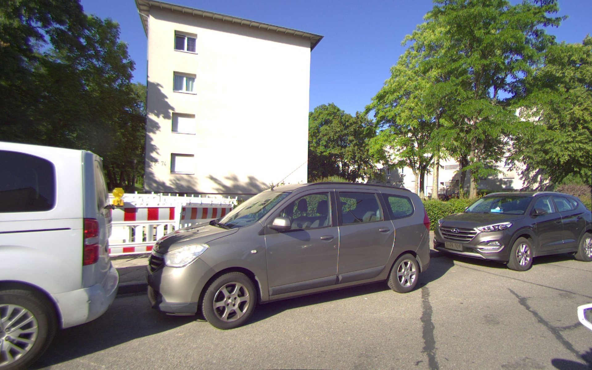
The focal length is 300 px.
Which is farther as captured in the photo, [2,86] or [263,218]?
[2,86]

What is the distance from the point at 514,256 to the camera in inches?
245

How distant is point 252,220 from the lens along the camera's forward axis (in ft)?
12.0

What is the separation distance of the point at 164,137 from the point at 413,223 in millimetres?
19855

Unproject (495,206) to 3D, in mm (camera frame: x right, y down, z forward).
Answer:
(4770, 448, 7326)

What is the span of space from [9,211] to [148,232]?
6.12 meters

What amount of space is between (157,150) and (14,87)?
389 inches

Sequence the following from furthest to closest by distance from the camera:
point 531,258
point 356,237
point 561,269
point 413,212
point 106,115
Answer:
point 106,115 → point 531,258 → point 561,269 → point 413,212 → point 356,237

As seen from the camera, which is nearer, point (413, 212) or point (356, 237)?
point (356, 237)

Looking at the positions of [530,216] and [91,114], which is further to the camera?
[91,114]

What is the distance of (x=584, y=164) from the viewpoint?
87.0ft

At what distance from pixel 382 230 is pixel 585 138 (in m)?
32.6

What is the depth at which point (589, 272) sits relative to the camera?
607 centimetres

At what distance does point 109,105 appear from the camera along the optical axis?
1075 inches

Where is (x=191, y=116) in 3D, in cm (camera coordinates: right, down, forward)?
(-761, -489, 2176)

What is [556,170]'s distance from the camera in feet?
94.0

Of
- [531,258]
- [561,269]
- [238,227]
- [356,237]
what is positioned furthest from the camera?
[531,258]

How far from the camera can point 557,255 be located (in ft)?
26.4

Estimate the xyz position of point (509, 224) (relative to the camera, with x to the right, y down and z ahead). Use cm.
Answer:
(446, 75, 640)

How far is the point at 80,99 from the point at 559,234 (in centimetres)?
2688

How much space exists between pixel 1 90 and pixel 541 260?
2563 centimetres

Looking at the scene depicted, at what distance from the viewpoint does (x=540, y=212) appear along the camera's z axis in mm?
6926

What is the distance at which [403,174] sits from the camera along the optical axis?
194 feet
